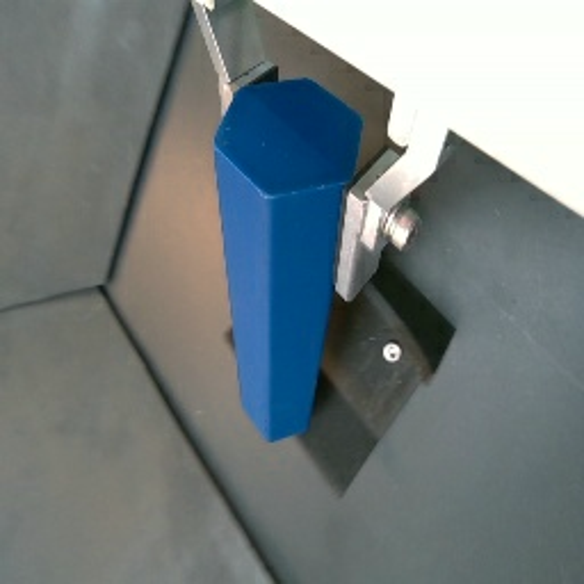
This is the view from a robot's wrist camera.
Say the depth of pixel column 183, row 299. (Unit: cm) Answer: 34.4
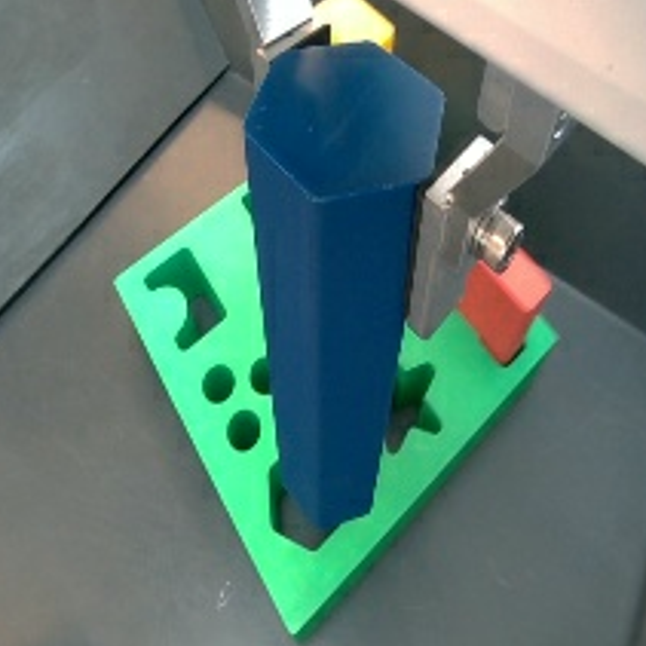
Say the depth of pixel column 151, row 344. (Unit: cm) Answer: 33.6
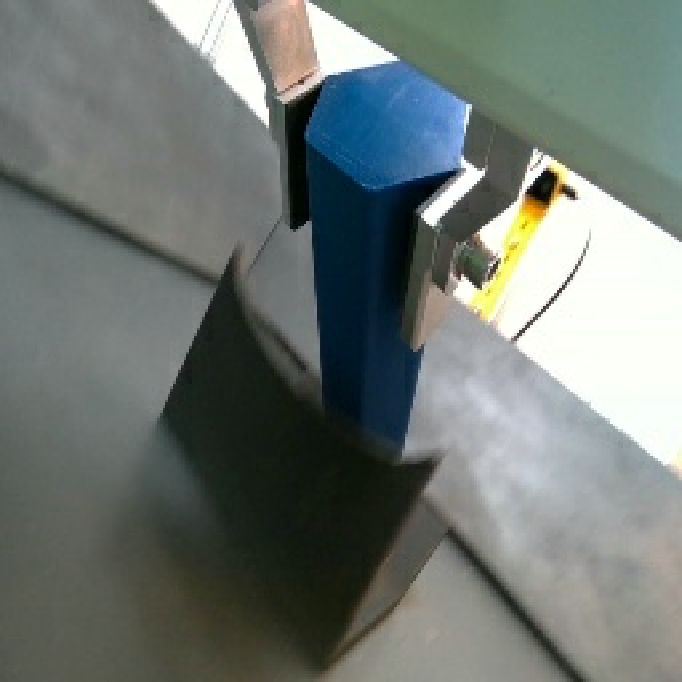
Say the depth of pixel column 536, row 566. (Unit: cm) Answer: 33.1
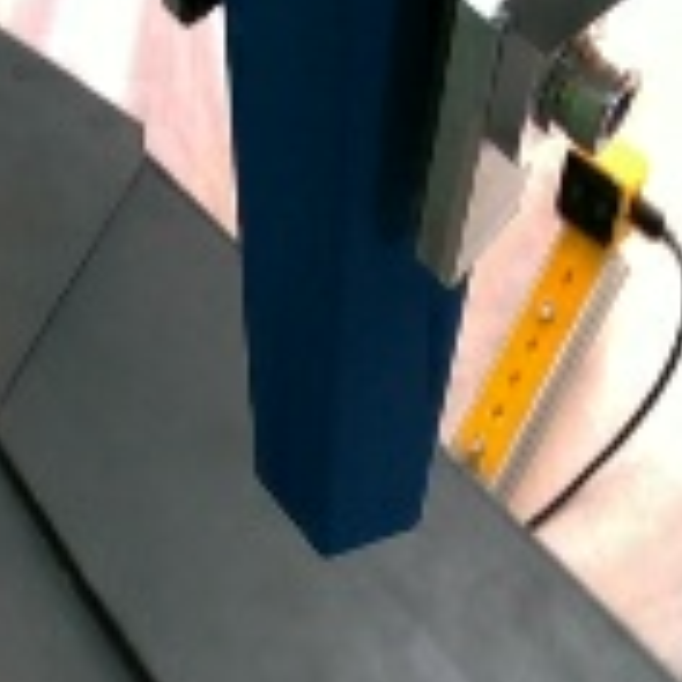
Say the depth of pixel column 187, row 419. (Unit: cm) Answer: 55.3
